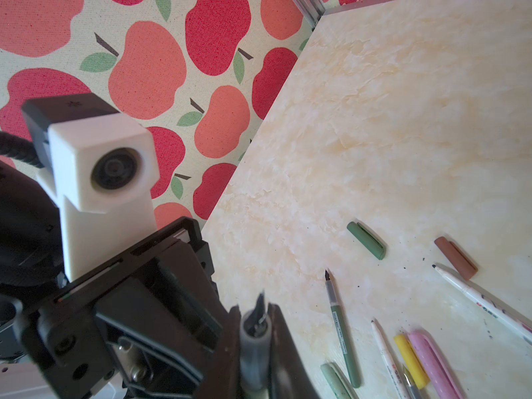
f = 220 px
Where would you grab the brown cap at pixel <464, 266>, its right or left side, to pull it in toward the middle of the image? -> Left.
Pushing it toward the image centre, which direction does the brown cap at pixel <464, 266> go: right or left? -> Left.
